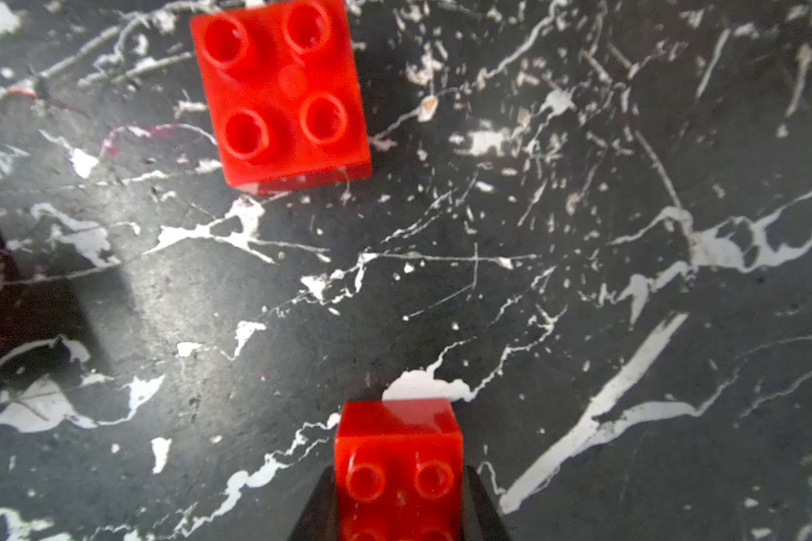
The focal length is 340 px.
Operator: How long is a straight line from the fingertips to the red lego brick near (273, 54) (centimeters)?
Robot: I'd put it at 10.3 centimeters.
